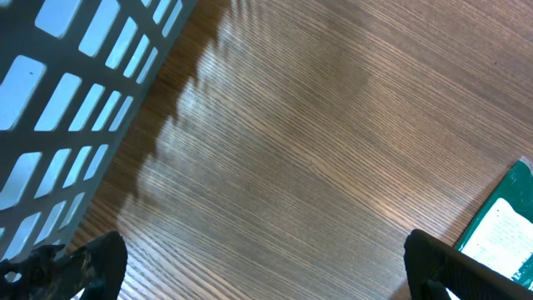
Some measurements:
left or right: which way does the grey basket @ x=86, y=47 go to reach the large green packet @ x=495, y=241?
right
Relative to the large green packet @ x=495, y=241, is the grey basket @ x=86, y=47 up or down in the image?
up
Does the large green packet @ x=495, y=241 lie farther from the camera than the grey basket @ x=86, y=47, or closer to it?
farther
